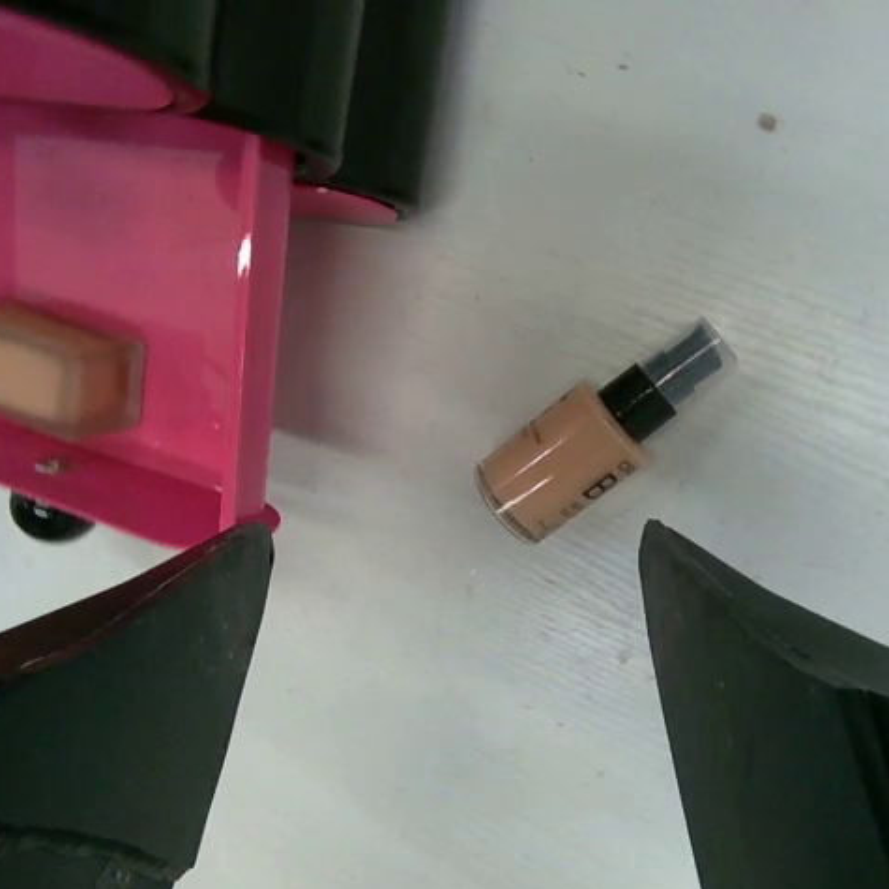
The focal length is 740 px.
* **sideways offset of the tan foundation bottle at (579, 450) from fingertips (millimeters; positive means right):** 37
* **distance, fingertips to the round black knob at (49, 524) (millimeters):** 188
* **the tan foundation bottle at (579, 450) observed depth (millimeters):** 244
